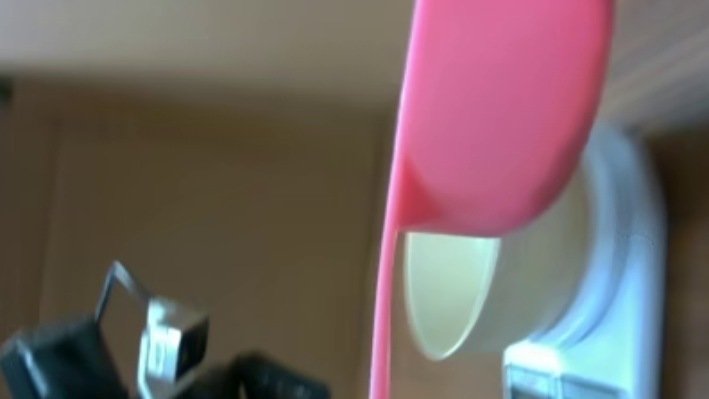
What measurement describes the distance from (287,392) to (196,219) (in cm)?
71.6

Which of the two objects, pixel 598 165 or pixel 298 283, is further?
pixel 298 283

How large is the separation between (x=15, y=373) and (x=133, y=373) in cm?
67.3

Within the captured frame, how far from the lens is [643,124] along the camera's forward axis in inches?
13.45

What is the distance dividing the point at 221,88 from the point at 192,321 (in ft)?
2.576

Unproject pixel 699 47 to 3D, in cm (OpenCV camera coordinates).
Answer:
(18.2, -8.0, 30.3)

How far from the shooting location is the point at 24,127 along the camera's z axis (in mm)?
1112

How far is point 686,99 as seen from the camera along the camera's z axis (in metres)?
0.308

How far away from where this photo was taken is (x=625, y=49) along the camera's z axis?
370 millimetres

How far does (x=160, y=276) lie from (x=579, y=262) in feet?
3.087

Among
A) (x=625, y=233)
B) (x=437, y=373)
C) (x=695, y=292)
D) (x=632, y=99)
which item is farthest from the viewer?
(x=437, y=373)

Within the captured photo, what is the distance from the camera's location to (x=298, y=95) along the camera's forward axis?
1131 millimetres

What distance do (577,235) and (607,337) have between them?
60 millimetres

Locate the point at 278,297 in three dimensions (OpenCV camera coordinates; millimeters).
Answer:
(-145, 191, 1114)

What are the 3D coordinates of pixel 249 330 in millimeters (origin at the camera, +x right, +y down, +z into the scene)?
(-198, 251, 1102)

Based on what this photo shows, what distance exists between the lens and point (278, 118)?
115.9 cm

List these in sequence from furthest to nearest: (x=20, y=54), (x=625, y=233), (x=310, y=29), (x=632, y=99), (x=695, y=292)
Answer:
(x=20, y=54), (x=310, y=29), (x=632, y=99), (x=625, y=233), (x=695, y=292)

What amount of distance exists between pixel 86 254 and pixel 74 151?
7.75 inches

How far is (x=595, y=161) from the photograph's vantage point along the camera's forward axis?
318 mm

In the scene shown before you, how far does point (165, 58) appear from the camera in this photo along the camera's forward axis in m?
1.016

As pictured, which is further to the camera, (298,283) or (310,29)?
(298,283)

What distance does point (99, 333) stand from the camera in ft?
1.445

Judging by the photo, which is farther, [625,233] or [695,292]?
[625,233]
